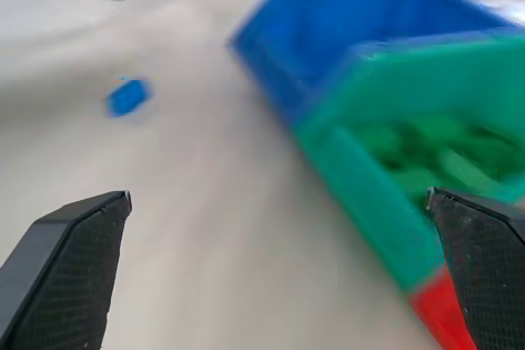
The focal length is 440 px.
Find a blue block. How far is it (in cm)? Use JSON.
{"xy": [134, 91], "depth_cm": 31.4}
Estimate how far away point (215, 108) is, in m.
0.331
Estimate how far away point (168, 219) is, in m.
0.248
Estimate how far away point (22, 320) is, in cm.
5.7
